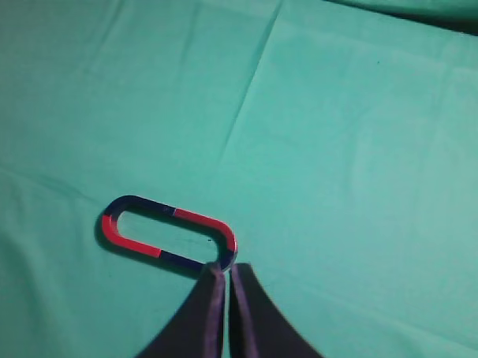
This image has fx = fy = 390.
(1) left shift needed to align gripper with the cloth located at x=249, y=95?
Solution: no
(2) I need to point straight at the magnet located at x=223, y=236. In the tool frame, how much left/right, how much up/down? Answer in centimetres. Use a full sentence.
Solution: In gripper coordinates, pointing the fingers straight at the magnet located at x=223, y=236 calls for a shift of 0.5 centimetres right and 20.0 centimetres down.
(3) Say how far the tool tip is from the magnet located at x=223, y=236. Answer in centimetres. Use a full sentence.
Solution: Measured from the fingertips, the magnet located at x=223, y=236 is 37.1 centimetres away.
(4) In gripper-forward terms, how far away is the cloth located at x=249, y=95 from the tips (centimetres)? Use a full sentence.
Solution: Moving straight along its axis, the tool tip reaches the level of the cloth located at x=249, y=95 after 43.8 centimetres.
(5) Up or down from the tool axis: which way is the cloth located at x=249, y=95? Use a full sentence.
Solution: To aim directly at the cloth located at x=249, y=95, the end effector must shift, in its own frame, down.
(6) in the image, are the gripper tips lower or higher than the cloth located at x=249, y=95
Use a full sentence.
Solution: In the image, the gripper tips appear lower than the cloth located at x=249, y=95.
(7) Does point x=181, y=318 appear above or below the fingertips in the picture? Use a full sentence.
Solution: Point x=181, y=318 appears below the fingertips in the picture.
